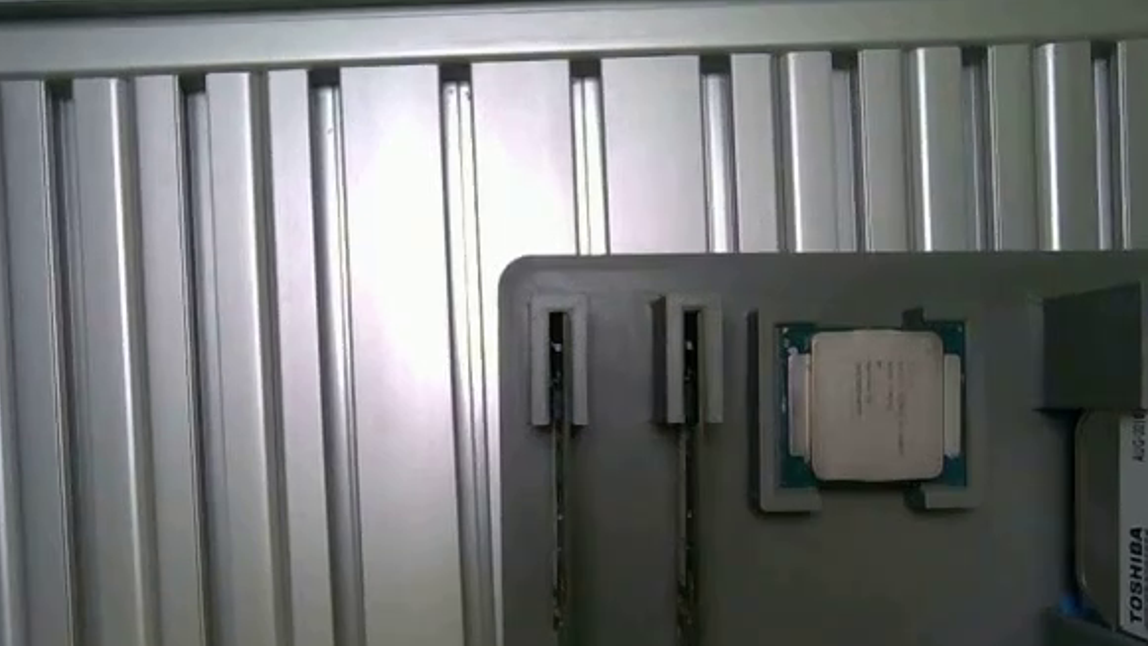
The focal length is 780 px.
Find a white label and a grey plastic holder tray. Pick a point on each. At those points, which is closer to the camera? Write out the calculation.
White label: pixel (1145, 431), depth ≈ 19.8 cm
Grey plastic holder tray: pixel (864, 619), depth ≈ 23.0 cm
Comparison: 19.8 < 23.0
Closer: white label
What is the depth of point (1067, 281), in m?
0.231
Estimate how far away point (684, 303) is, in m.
0.207
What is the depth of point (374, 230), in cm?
23.7
